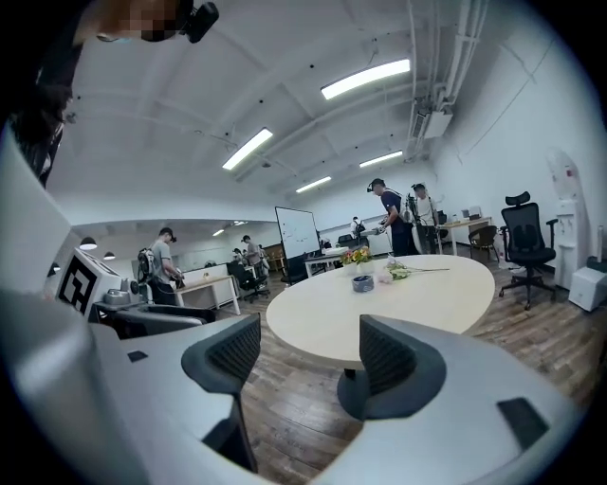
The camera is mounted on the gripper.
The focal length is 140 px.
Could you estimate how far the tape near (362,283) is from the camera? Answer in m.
I'd say 0.555 m.
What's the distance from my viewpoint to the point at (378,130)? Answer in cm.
Approximately 301.8 cm.
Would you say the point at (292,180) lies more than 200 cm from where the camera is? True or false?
True
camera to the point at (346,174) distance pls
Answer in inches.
About 201.4 in.
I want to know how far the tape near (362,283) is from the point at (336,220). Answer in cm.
I get 534.5 cm.
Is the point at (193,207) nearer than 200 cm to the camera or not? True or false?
False
